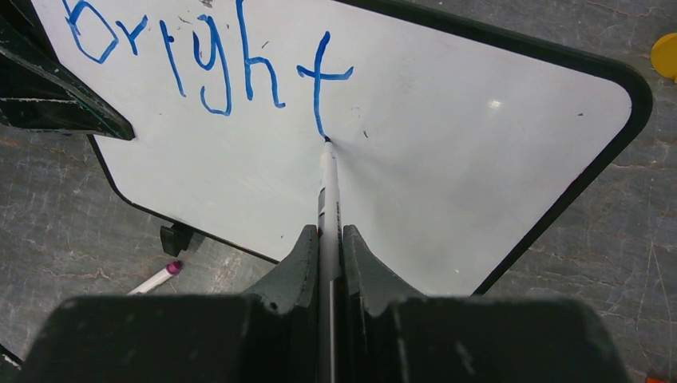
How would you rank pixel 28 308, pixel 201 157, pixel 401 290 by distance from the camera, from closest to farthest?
1. pixel 401 290
2. pixel 201 157
3. pixel 28 308

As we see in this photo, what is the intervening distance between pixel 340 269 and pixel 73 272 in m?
0.33

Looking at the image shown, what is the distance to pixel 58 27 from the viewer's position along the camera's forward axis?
19.0 cm

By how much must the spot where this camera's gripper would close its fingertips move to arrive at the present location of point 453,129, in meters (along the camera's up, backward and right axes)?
(0.045, -0.002, 0.053)

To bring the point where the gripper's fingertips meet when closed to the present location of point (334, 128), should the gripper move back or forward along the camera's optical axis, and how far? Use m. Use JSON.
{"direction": "forward", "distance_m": 0.024}

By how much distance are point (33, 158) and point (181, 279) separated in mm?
197

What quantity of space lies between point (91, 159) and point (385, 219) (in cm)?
29.8

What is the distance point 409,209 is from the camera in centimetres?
19.3

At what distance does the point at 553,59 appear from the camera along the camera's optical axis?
12.1cm

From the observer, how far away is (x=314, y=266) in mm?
99

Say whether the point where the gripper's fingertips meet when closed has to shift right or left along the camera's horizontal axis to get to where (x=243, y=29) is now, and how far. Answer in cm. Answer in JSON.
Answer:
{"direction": "left", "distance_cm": 4.1}

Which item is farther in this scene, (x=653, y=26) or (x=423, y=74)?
(x=653, y=26)

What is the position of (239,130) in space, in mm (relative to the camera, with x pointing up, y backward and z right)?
(36, -197, -55)

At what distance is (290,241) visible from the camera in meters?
0.26

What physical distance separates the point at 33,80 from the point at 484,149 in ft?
0.85

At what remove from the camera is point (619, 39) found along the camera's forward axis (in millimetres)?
284

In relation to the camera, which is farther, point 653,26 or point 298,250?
point 653,26

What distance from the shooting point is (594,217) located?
0.28 metres

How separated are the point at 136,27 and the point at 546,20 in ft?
1.02

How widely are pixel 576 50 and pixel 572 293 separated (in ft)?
0.75

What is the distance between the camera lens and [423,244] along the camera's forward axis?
0.21 meters

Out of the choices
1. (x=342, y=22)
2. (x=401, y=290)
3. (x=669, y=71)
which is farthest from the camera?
(x=669, y=71)

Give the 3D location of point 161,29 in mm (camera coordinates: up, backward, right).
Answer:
(81, -168, -86)

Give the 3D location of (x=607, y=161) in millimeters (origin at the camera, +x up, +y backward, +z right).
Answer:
(13, -138, 110)

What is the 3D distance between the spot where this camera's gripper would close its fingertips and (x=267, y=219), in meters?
0.11

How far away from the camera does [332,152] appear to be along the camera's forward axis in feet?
0.58
